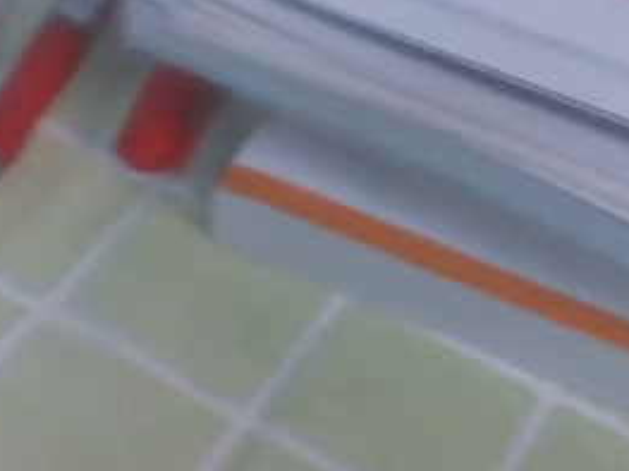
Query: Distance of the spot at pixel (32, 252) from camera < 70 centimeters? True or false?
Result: True.
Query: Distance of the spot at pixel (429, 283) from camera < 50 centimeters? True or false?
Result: True.
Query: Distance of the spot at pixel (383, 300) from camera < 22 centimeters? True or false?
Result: False.
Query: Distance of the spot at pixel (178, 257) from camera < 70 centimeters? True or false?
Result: True.
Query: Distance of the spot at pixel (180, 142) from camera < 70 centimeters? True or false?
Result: True.
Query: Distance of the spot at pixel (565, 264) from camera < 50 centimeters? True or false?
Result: True.
